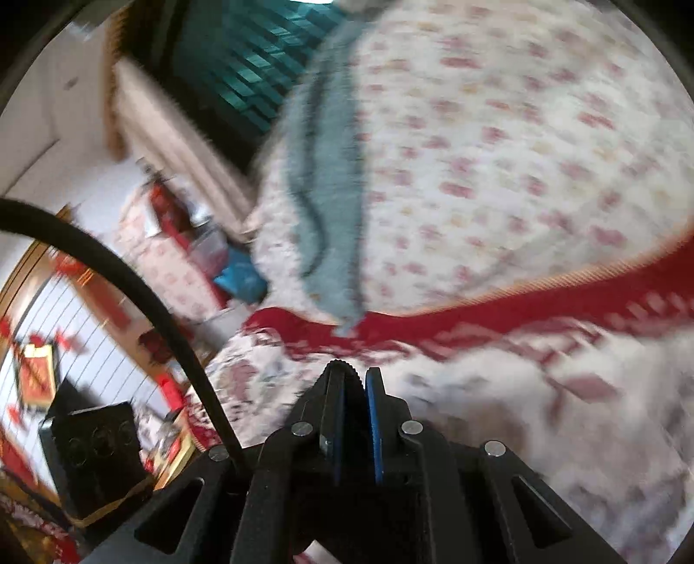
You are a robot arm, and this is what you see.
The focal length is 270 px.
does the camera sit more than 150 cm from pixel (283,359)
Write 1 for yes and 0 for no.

0

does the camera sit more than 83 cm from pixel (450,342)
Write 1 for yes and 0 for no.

0

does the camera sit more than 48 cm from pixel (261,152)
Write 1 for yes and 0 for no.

1

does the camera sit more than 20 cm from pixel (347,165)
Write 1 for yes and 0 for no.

1

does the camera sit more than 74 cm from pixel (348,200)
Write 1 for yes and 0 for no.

0

